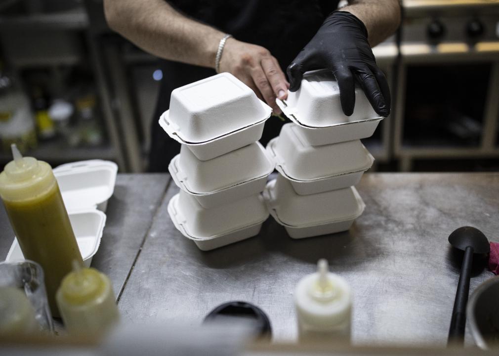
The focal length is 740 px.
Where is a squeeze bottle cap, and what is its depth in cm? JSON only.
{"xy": [82, 286], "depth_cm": 86.8}
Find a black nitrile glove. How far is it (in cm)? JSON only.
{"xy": [344, 62], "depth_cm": 110.8}
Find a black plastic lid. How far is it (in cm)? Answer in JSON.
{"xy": [242, 314], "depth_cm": 98.2}
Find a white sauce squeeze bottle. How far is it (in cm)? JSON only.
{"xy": [323, 305], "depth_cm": 83.0}
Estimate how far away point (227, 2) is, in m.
1.480
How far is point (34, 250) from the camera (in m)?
1.030
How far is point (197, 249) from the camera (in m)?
1.226
